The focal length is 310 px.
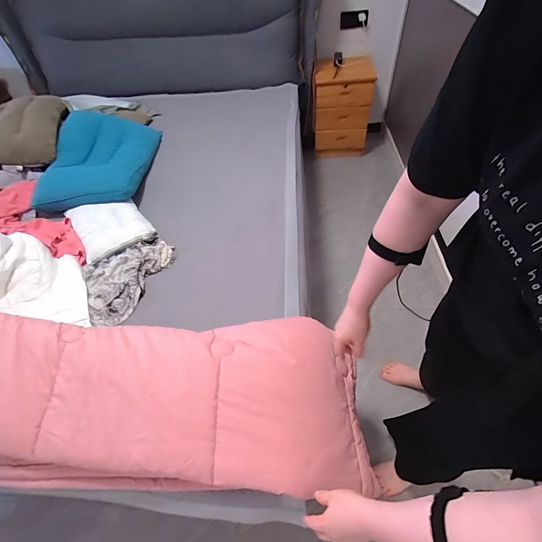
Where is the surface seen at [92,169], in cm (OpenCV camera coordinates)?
(-76.5, -43.5, 131.3)

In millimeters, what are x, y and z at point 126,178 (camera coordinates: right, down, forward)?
(-628, -401, 1326)

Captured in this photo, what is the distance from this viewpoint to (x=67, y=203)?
4.127 feet

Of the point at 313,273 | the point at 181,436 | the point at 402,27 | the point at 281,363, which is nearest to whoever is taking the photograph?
the point at 181,436

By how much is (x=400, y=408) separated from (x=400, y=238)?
100.3 centimetres

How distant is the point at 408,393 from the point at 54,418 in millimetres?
1181

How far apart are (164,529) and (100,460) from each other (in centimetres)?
62.4

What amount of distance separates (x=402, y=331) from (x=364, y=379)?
0.289 meters

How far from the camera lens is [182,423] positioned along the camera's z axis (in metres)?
0.644

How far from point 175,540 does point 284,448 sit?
2.511ft

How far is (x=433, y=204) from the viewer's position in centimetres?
42.4

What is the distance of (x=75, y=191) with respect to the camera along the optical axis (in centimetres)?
123.2

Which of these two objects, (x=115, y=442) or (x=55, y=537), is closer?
(x=115, y=442)

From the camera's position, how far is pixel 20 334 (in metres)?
0.762

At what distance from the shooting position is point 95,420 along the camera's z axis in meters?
0.662

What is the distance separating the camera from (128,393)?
67.4cm

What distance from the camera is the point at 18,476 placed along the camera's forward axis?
68.0cm

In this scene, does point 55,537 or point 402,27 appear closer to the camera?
point 55,537

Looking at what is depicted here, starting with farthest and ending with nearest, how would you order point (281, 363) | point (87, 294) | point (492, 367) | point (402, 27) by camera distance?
point (402, 27), point (87, 294), point (281, 363), point (492, 367)

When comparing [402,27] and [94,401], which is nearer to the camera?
[94,401]

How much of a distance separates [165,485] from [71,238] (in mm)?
933

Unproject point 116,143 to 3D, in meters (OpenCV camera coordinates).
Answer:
(-0.736, -0.607, 1.461)

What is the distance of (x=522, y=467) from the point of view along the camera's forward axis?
0.534 meters
